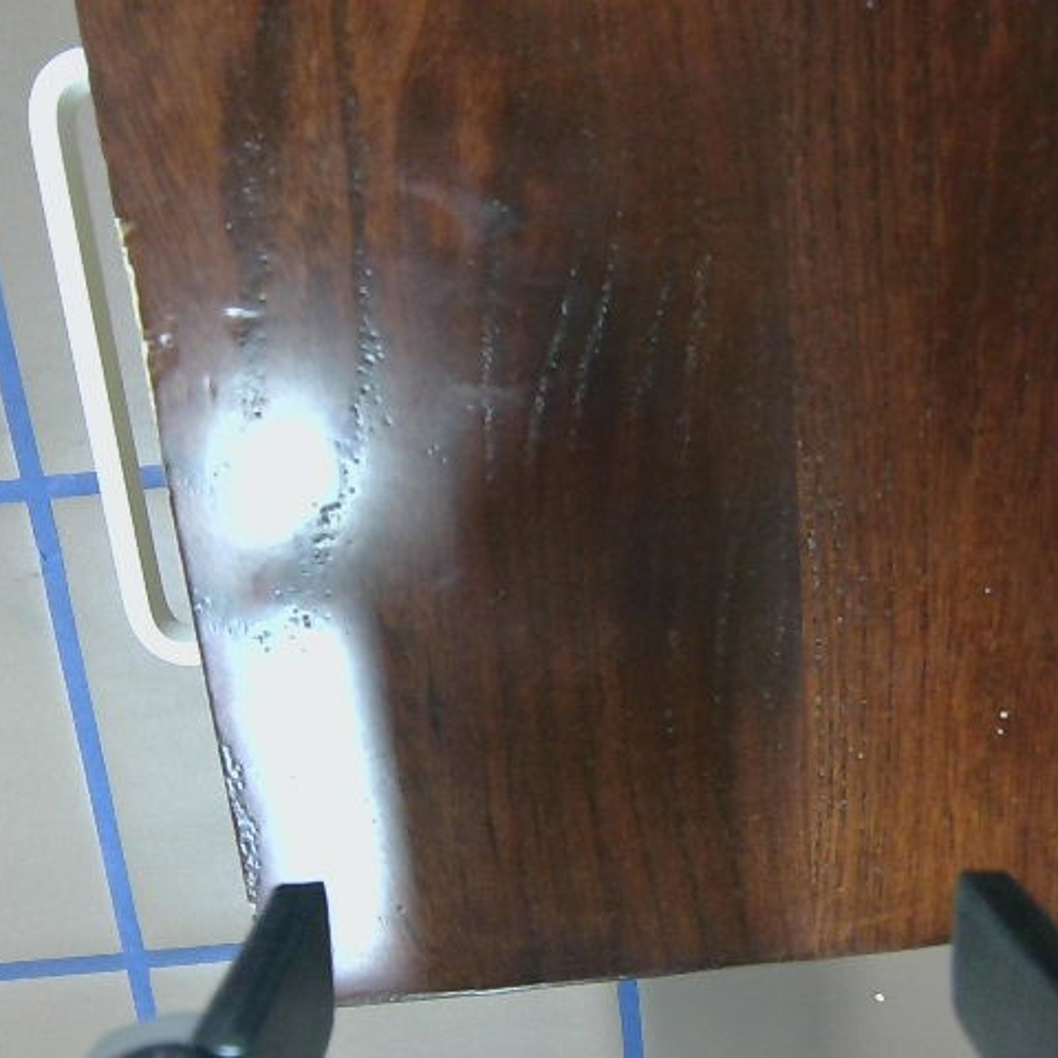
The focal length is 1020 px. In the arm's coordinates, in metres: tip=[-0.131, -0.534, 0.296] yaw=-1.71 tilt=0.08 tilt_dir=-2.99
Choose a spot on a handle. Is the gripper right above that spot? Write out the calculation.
Handle: at (60, 87)
Going straight down, the gripper lands at: (598, 693)
Error right in the picture ~ -0.133 m
Error up in the picture ~ 0.153 m
Picture right, in the arm's axes = (cos(yaw), sin(yaw)) = (cos(-1.71), sin(-1.71)) = (-0.139, -0.990)
Picture up, in the arm's axes = (-sin(yaw), cos(yaw)) = (0.990, -0.139)
Move = error right * picture right + error up * picture up = -0.133 * (-0.139, -0.990) + 0.153 * (0.990, -0.139) = (0.170, 0.110) m
Goal = tip + move = (-0.131, -0.534) + (0.170, 0.110) = (0.039, -0.424) m
Distance to move = sqrt(0.170**2 + 0.110**2) = 0.202 m
Lined up (within 0.02 m)? 0.202 >= 0.02, so no
